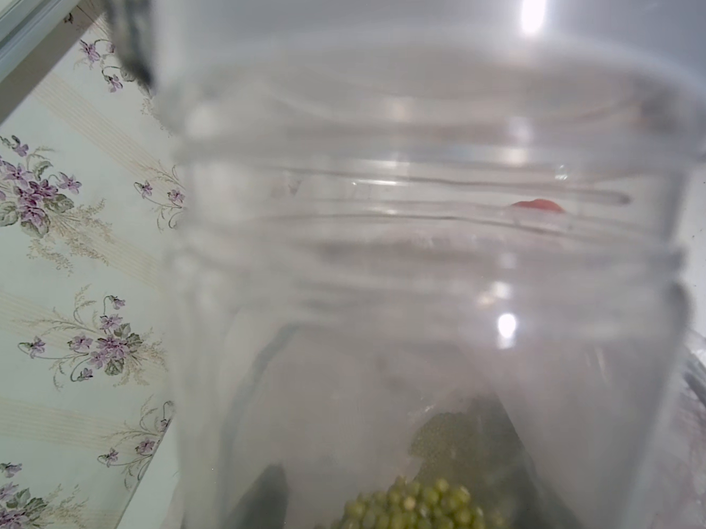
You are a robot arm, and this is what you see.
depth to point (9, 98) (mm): 467
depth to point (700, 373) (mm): 105
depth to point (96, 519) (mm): 548
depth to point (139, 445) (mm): 586
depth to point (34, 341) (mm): 494
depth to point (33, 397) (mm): 494
